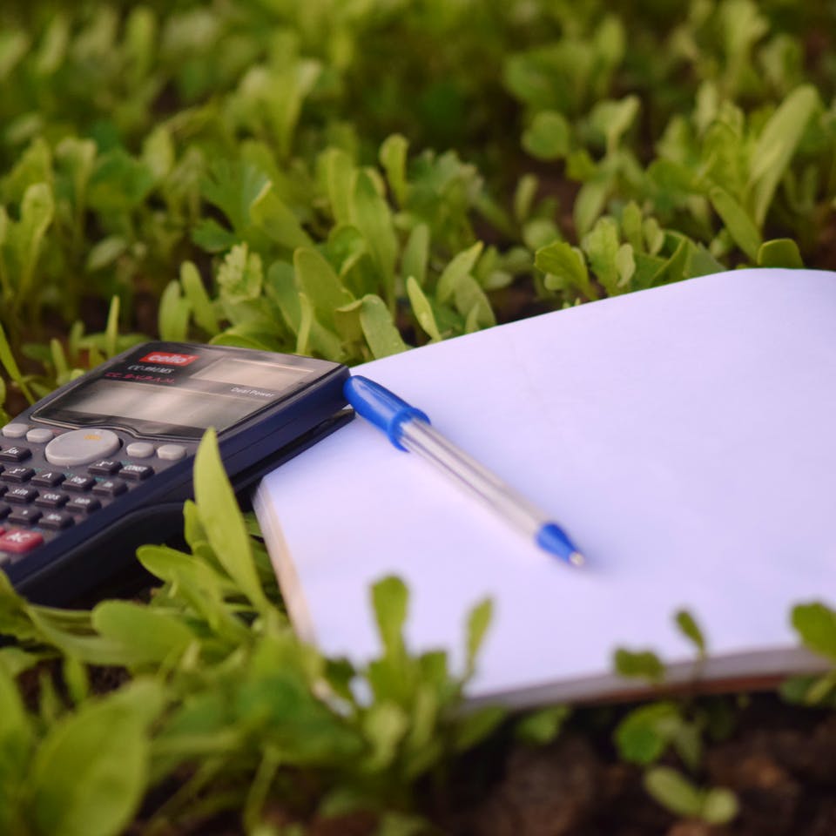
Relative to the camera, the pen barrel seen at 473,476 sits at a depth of 479 mm.
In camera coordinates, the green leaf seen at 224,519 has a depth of 458 mm.
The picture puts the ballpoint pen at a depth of 487 mm.
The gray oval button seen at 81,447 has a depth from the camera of 519 mm.
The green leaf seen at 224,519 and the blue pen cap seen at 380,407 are 80 mm apart.
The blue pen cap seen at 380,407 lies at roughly 516 mm from the camera.
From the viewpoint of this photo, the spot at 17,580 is 469 mm away.
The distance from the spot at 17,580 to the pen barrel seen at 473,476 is 139 mm.
